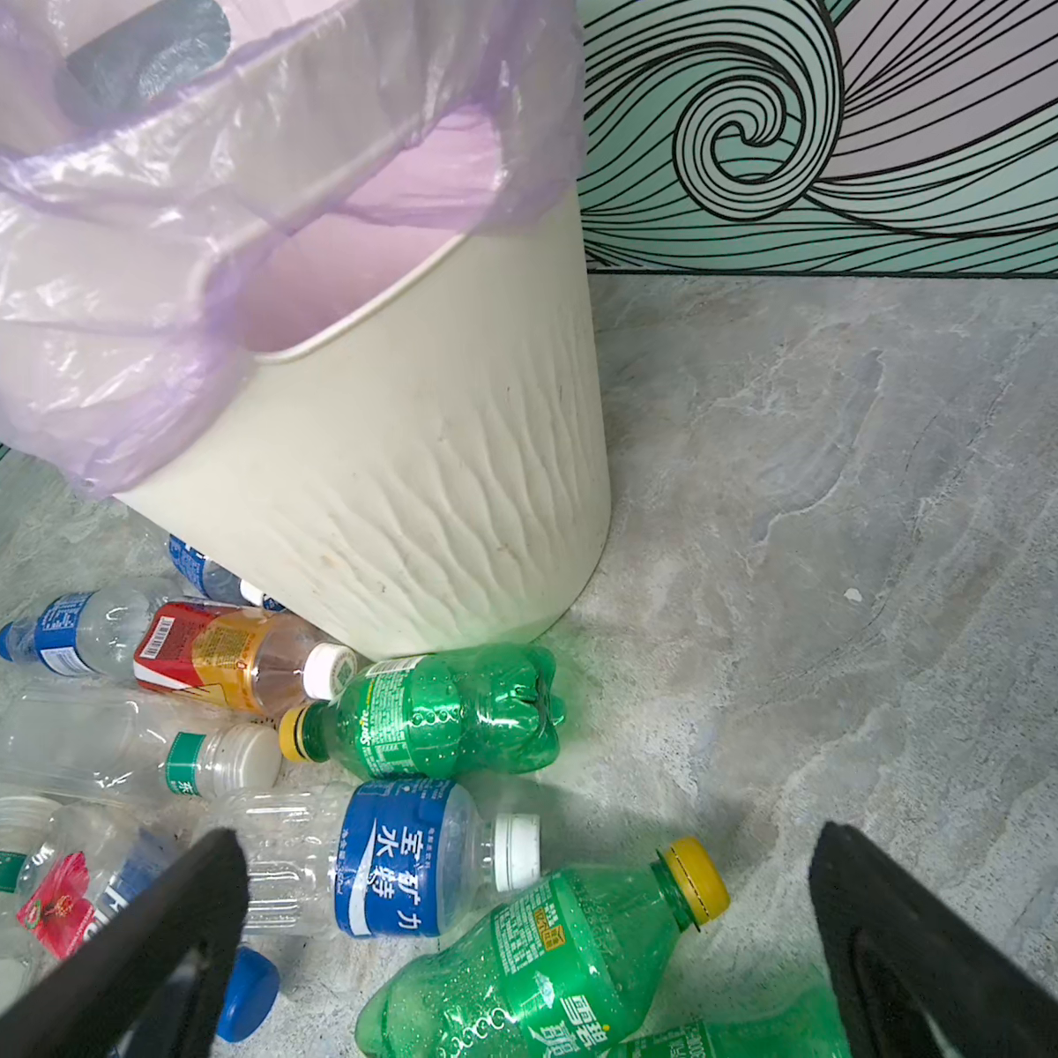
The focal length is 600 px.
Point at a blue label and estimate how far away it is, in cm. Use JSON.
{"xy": [392, 824], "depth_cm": 27.1}
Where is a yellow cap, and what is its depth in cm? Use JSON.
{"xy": [692, 868], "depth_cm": 24.9}
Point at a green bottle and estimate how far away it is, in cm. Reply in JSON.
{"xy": [545, 982], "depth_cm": 22.9}
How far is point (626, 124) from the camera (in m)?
0.461
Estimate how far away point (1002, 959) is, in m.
0.066
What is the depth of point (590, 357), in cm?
28.5
